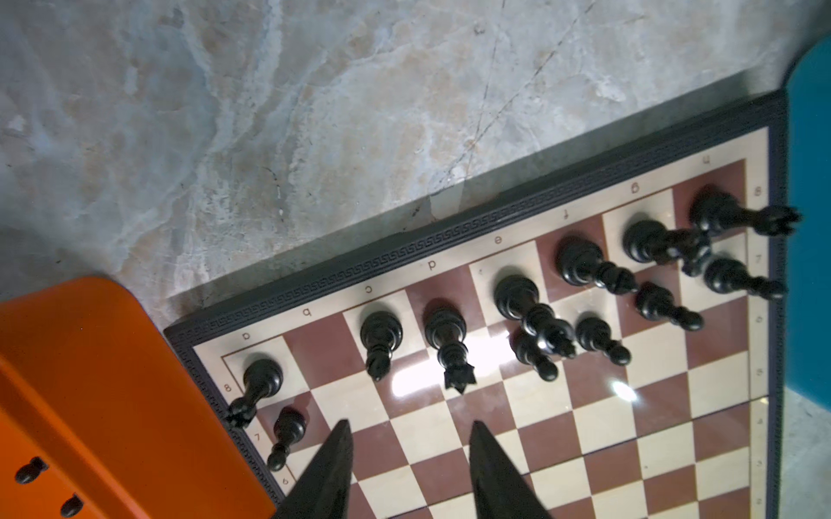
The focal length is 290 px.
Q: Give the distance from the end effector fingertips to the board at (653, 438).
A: 160 mm
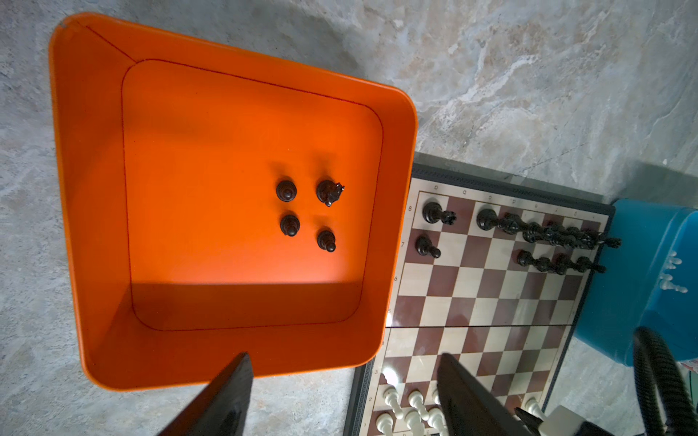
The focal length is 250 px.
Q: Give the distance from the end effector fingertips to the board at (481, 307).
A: 228 mm
